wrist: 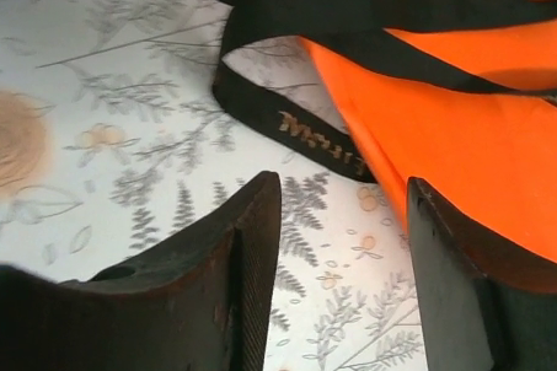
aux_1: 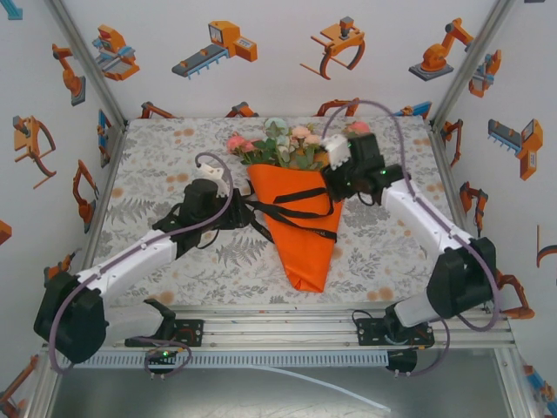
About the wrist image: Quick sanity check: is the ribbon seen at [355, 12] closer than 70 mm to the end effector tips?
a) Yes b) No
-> b
